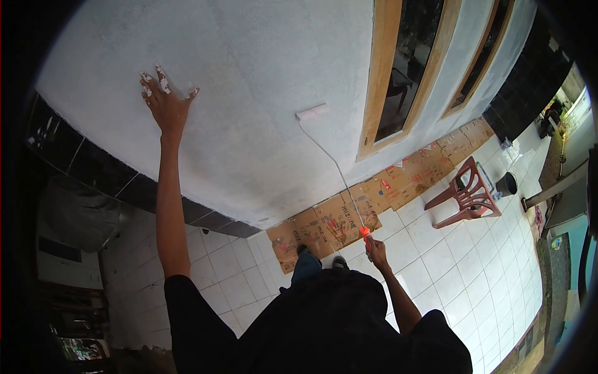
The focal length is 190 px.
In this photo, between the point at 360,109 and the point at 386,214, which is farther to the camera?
the point at 386,214

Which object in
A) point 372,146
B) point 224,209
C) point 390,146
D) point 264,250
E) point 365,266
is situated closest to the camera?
point 224,209

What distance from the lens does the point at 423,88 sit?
2.488 feet

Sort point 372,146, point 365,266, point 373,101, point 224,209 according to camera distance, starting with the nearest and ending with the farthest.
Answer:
point 373,101, point 224,209, point 372,146, point 365,266

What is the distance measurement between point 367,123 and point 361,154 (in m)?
0.306

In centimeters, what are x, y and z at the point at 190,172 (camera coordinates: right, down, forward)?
(-41.5, -6.5, 57.5)

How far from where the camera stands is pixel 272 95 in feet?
1.622

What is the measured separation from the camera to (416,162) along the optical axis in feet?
5.489

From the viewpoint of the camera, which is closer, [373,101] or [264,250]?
[373,101]

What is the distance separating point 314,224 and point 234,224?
66.7 cm

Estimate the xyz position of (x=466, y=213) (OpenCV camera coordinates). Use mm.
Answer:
(1184, 171, 1083)

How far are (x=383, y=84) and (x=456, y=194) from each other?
999 mm

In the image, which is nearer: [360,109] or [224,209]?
[360,109]

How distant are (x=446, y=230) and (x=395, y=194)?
64.0cm

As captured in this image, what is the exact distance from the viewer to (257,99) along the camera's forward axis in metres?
0.486

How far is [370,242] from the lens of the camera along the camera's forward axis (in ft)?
2.024

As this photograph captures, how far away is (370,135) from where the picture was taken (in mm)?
971

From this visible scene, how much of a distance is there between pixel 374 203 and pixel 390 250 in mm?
432

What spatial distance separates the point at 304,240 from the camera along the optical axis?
62.70 inches

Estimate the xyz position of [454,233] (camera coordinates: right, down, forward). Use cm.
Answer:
(139.3, 40.5, 141.9)

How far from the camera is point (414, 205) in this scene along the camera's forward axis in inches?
60.17

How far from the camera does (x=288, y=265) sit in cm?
151.9

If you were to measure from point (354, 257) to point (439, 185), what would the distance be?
3.522 feet
